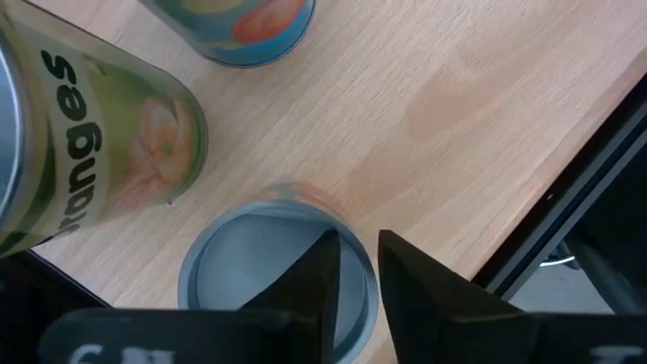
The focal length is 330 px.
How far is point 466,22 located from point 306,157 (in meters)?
0.101

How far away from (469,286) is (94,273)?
0.176 meters

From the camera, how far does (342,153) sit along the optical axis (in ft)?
0.533

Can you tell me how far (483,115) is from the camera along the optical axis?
0.539 ft

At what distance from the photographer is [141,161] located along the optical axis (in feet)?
0.333

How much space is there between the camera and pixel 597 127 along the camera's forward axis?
166 millimetres

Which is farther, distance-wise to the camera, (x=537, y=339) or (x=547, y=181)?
(x=547, y=181)

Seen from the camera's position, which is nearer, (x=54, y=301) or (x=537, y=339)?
(x=537, y=339)

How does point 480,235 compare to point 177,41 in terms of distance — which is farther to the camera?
point 480,235

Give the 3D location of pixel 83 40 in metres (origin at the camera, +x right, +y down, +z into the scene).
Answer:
(-0.065, -0.038, 0.086)

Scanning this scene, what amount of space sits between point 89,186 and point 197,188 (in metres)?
0.080

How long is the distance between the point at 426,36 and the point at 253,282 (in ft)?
0.451

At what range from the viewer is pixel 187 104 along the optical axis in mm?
141

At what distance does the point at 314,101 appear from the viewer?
0.159 metres

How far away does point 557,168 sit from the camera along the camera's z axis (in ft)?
0.557

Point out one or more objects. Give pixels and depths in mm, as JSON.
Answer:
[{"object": "silvery-topped tin can", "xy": [258, 267], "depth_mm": 130}]

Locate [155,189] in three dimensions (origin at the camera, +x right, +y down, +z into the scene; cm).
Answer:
(-6.3, 0.1, 12.0)

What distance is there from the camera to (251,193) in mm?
163
